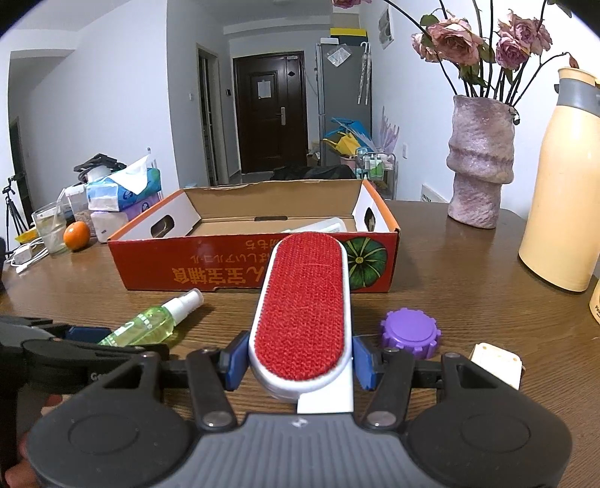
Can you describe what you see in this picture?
My gripper holds a white-framed brush with a red pad over a wooden table with an open red box, a green spray bottle, a purple cap, a vase of pink flowers and a yellow flask, with a hallway and dark door behind.
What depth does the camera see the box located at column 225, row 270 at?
about 28.0 centimeters
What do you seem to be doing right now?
I seem to be gripping a lint brush, perhaps to move it into or out of the open box.
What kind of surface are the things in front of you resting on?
They are resting on a brown wooden table inside a home.
